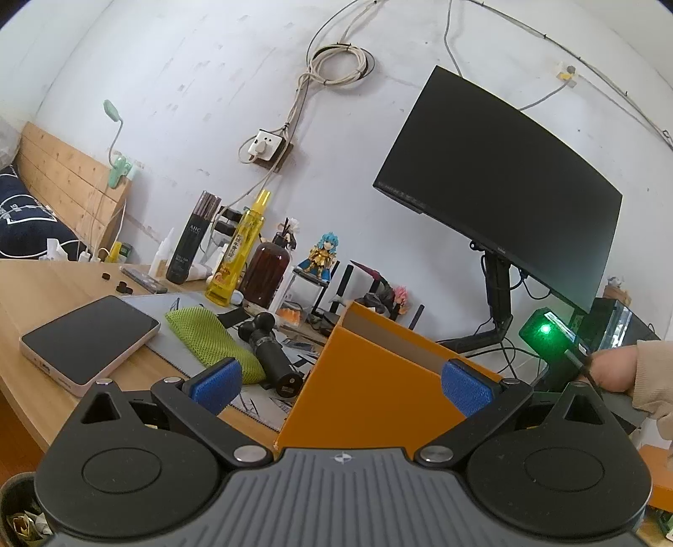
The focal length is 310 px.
Q: Does the camera see pixel 203,304 at a greater distance than pixel 362,71?
A: no
Q: Which one is more in the foreground, pixel 136,209 or pixel 170,460?
A: pixel 170,460
Q: Which one is farther, camera-wise: pixel 169,157 or pixel 568,200?
A: pixel 169,157
Q: Under 200 cm from the camera, pixel 443,43?
A: yes
Q: I want to know how far pixel 443,43 is from pixel 203,304. Answer in centimetres.
A: 112.7
